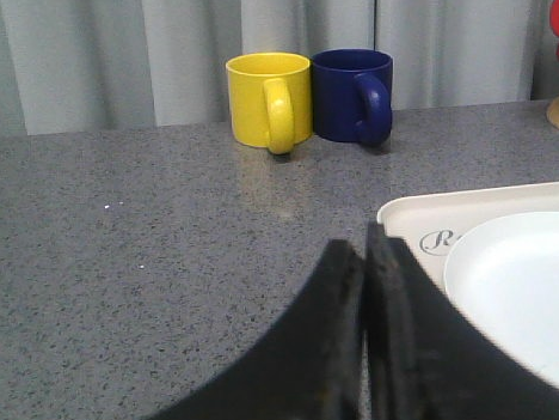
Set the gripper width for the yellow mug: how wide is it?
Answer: approx. 82 mm
